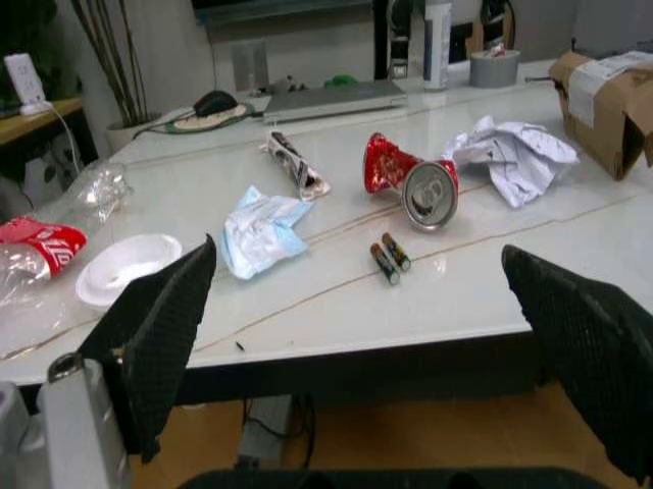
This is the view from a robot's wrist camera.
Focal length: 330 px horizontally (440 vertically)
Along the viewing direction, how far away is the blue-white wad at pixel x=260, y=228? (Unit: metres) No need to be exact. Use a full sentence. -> The photo places the blue-white wad at pixel x=260, y=228 at a depth of 0.35 meters.
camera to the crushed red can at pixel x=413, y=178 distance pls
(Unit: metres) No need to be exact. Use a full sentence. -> From the viewpoint of this photo, the crushed red can at pixel x=413, y=178 is 0.33 meters away.
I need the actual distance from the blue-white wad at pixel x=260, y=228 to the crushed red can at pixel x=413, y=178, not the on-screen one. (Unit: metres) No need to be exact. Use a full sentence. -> The blue-white wad at pixel x=260, y=228 and the crushed red can at pixel x=413, y=178 are 0.16 meters apart.
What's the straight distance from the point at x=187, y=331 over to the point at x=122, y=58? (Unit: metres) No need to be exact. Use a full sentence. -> Taking depth into account, the point at x=187, y=331 and the point at x=122, y=58 are 2.81 meters apart.
